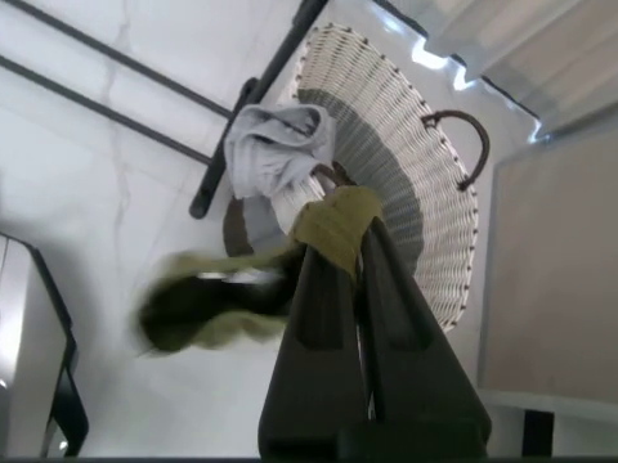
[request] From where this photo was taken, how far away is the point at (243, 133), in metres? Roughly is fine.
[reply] 0.56 metres or so.
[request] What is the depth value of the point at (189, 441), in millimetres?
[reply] Close to 870 millimetres.
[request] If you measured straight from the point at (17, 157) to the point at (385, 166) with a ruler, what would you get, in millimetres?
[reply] It comes to 755 millimetres.
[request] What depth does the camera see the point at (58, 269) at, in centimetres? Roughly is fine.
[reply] Looks like 84 centimetres.
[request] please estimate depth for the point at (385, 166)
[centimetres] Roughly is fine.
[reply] Maybe 89 centimetres.
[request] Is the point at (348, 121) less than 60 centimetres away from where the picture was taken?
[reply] no
